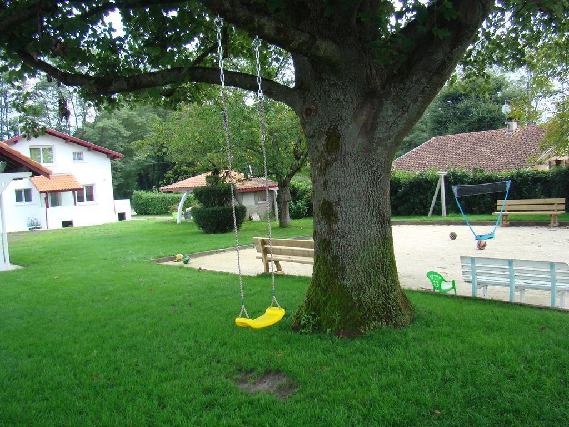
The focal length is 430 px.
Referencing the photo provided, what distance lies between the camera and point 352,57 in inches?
184

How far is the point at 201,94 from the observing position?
782 centimetres

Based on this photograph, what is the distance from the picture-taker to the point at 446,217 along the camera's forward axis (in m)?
21.1

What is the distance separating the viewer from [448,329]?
4754mm

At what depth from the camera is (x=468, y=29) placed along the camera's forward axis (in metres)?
4.37

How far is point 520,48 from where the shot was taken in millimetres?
7500

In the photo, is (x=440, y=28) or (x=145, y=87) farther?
(x=145, y=87)

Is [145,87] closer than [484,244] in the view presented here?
Yes

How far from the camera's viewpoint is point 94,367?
433 cm

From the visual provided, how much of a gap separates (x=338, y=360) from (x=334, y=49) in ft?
10.4

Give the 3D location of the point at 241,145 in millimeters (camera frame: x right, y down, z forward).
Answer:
(-1815, -2906, 18219)

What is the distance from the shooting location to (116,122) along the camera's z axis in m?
46.1

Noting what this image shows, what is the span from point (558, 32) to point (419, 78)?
426cm

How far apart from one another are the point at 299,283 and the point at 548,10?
5695mm

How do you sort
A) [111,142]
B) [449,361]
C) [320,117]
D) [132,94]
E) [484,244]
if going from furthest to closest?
[111,142], [484,244], [132,94], [320,117], [449,361]

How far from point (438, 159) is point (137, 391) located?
26499 millimetres

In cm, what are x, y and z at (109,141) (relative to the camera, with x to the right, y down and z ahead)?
(-1938, -798, 4731)

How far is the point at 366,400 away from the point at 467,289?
4.75 m

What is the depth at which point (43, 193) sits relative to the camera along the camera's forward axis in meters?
28.2

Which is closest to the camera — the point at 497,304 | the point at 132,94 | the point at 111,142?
the point at 497,304

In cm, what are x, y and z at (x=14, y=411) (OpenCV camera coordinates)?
(-221, 162, 350)

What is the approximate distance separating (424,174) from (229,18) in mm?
20676

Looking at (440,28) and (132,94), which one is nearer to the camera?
(440,28)
